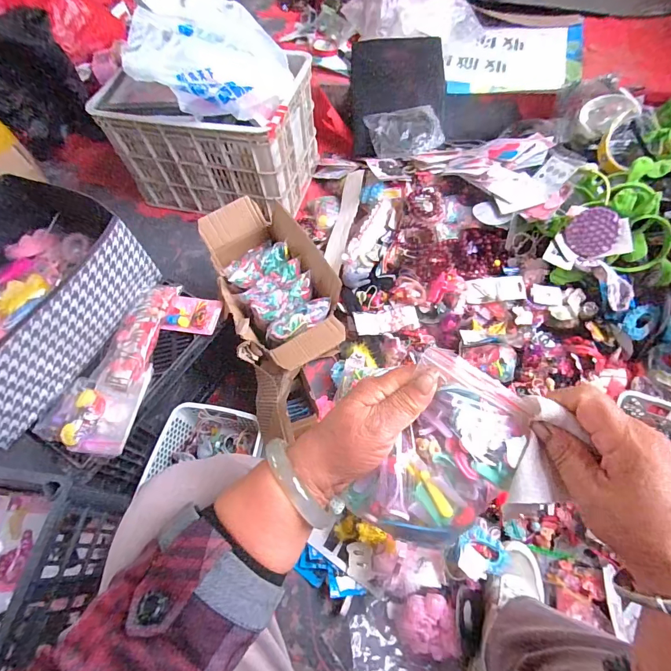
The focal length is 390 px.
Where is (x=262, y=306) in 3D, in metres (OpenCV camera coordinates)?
(-0.138, -0.055, 0.724)

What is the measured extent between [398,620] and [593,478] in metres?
0.584

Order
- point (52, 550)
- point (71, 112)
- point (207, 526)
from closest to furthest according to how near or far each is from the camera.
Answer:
point (207, 526) < point (52, 550) < point (71, 112)

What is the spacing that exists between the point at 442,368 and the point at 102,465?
2.048 ft

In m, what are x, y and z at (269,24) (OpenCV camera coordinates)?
(-0.239, -1.128, 1.397)

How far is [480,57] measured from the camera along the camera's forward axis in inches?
48.31

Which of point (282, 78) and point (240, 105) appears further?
point (282, 78)

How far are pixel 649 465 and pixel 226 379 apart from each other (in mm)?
786

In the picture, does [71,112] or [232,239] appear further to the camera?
[71,112]

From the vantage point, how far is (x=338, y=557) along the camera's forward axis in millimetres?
694

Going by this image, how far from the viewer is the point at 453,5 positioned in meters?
1.241

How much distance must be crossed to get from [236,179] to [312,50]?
623 mm

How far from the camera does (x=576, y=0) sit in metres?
1.337

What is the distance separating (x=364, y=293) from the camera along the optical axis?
955 millimetres

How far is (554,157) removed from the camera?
0.936 metres

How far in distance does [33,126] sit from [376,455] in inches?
56.48

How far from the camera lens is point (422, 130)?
1.123 metres

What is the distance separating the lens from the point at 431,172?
1.035 m

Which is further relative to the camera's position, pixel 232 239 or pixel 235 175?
pixel 235 175

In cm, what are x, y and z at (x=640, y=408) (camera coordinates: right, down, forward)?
(62.5, 15.0, 78.9)

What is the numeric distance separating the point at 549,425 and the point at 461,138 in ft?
3.998

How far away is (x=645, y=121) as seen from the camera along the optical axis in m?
0.914

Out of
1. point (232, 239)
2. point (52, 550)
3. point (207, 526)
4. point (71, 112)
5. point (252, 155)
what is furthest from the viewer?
point (71, 112)
